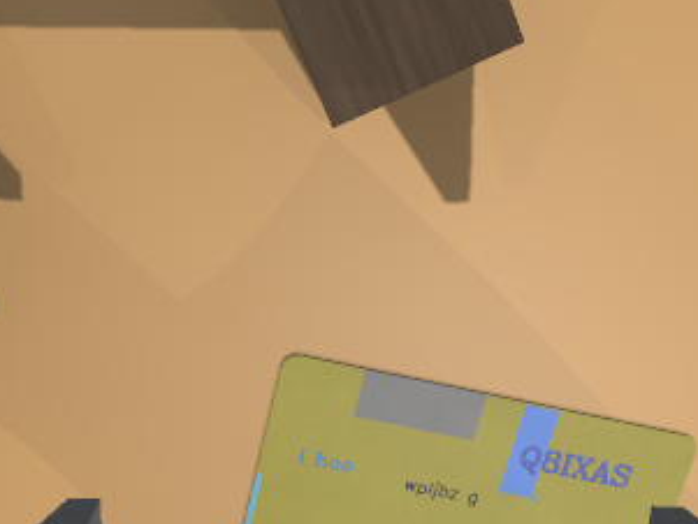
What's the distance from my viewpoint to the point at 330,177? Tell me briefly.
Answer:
It's about 0.178m away.
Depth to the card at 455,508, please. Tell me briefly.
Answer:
The camera is 0.196m from the card at 455,508.
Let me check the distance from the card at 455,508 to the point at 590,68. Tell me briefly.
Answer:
roughly 0.090m
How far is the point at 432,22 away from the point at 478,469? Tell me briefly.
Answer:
I'd say 0.094m.
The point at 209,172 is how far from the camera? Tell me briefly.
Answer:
It's 0.176m away.
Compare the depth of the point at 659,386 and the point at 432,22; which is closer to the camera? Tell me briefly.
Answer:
Closer: the point at 432,22
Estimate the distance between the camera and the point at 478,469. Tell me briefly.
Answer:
0.194m.
